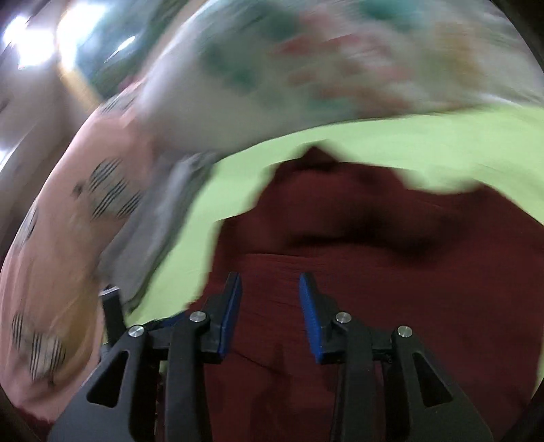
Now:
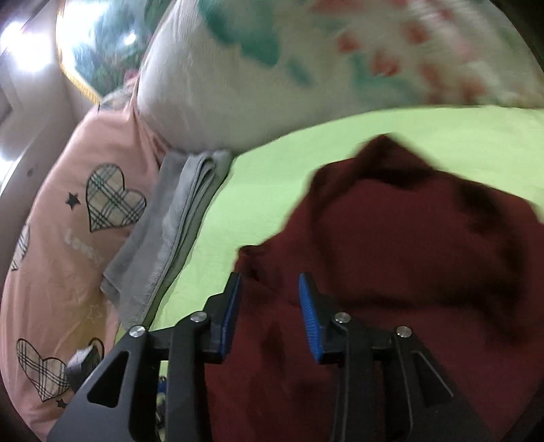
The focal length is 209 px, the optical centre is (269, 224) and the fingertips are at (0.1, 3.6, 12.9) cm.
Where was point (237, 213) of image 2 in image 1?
[219, 200]
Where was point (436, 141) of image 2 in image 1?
[359, 144]
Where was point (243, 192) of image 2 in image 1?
[224, 184]
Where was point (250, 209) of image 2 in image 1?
[229, 196]
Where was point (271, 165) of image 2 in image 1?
[247, 164]
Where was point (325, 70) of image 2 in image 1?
[288, 94]
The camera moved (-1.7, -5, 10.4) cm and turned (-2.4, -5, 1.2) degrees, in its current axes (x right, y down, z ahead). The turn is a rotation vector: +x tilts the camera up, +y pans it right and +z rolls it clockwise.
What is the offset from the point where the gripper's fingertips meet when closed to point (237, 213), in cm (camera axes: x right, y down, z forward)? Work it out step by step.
In image 1: (219, 200)
Lens distortion: small
With the camera's turn undone = (219, 200) rotated by (2.4, 5, -1.2) degrees = (237, 192)
Shift in y = 192 - 213 = -21 px
Pixels from centre = 192 - 224 = -32 px
Depth = (focal length * move down - pixels from centre * move ahead) / shift = (209 * (-5) - (-32) * 10.4) / (-21) = (-1045 - (-332.8)) / (-21) = -712.2 / (-21) = 33.9 cm
Right of the camera = (x - centre x) * depth / focal length = (237 - 269) * 33.9 / 209 = -5.2 cm
Down from the camera = (y - centre y) * depth / focal length = (213 - 224) * 33.9 / 209 = -1.8 cm
Offset = (right, down, depth) - fingertips = (-5.2, -1.8, 33.9) - (0.1, 3.6, 12.9) = (-5.3, -5.4, 21.0) cm
Between the fingers? no
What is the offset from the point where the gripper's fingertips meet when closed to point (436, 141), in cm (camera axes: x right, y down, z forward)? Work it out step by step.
In image 1: (359, 144)
Lens distortion: too large to triangulate
Depth ≈ 15.4 cm
Right of the camera ≈ 17.6 cm
Down from the camera ≈ -8.7 cm
Offset = (right, down, depth) - fingertips = (17.6, -8.7, 15.4) - (0.1, 3.6, 12.9) = (17.5, -12.3, 2.5) cm
Between the fingers? no
